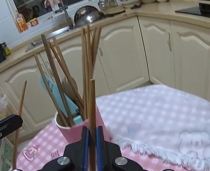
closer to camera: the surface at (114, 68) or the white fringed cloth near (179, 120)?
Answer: white fringed cloth near (179, 120)
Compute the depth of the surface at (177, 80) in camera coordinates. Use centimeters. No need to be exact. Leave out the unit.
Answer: 110
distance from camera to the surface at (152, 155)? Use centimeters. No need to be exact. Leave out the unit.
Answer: 27
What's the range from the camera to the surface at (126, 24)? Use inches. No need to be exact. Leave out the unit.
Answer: 48
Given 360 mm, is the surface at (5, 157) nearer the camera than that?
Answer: Nope.
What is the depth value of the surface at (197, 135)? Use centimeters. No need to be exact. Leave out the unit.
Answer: 26
